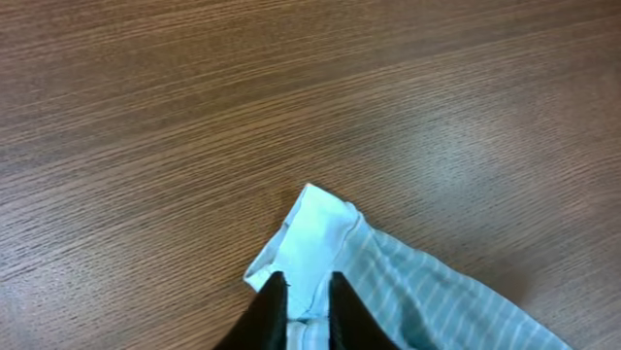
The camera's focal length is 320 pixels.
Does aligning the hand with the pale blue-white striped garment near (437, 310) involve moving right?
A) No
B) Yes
B) Yes
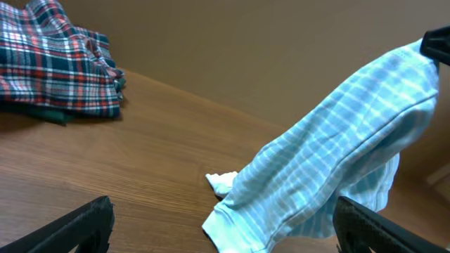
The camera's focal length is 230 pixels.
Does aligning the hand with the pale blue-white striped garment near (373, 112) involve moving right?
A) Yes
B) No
A) Yes
